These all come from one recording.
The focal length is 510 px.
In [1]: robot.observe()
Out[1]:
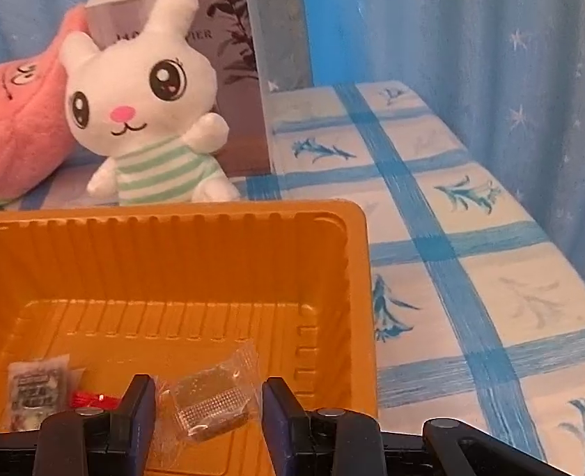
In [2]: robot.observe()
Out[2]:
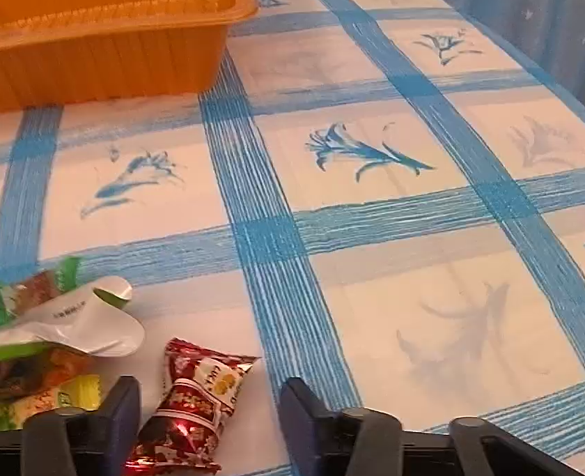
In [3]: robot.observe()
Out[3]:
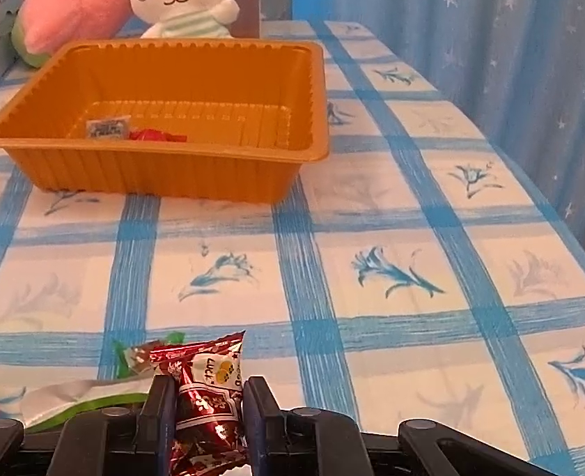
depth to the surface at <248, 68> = 0.504 m
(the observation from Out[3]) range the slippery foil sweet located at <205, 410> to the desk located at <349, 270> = 0.235 m
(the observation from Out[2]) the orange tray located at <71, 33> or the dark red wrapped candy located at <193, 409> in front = the dark red wrapped candy
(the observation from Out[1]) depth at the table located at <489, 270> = 0.357 m
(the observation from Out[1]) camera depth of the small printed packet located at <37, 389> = 0.268 m
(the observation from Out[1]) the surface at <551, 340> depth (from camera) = 0.305 m
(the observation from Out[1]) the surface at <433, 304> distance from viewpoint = 0.337 m
